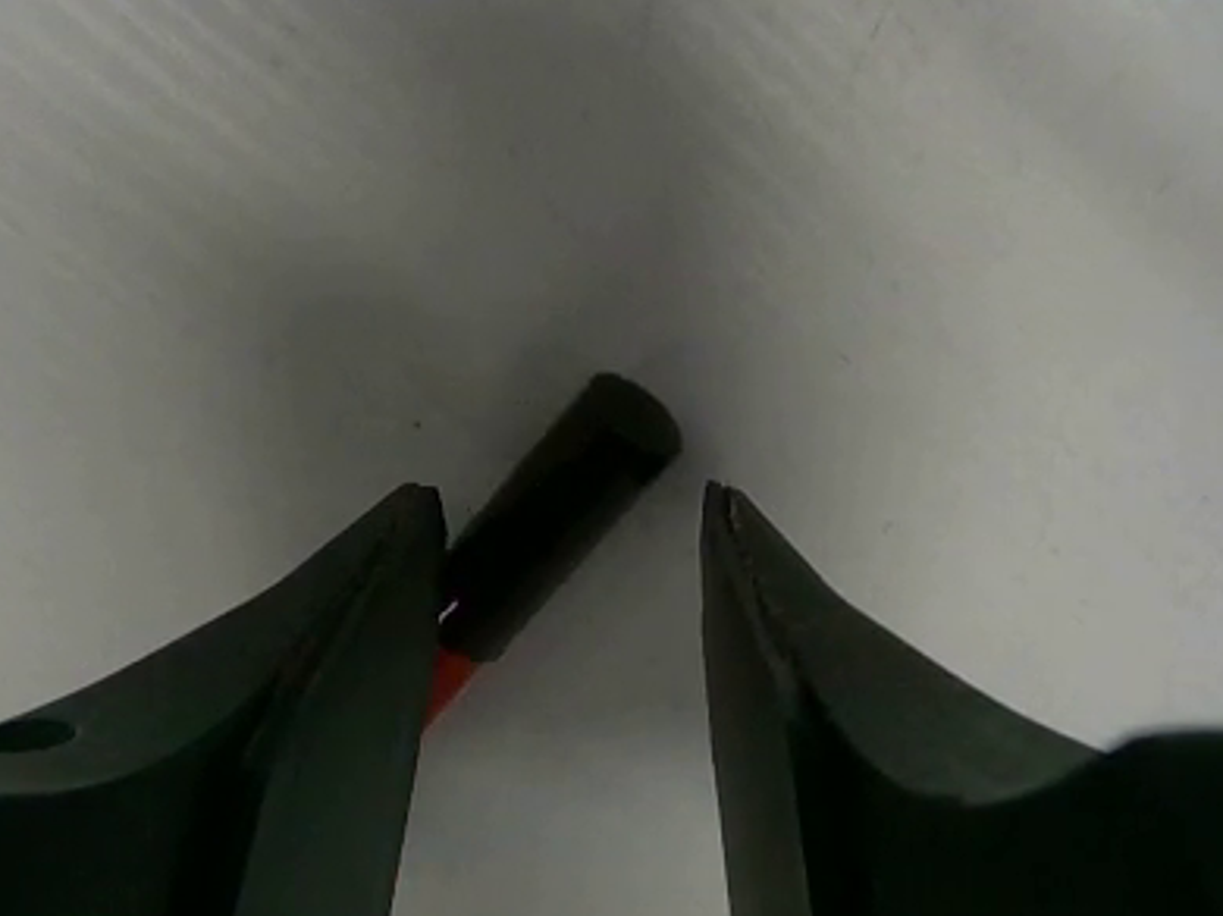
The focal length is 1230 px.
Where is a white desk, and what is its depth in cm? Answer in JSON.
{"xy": [1030, 79], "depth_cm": 12.7}
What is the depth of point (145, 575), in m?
0.162
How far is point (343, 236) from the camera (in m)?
0.138
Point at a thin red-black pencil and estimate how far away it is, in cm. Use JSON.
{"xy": [562, 497], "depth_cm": 14.8}
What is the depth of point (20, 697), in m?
0.174
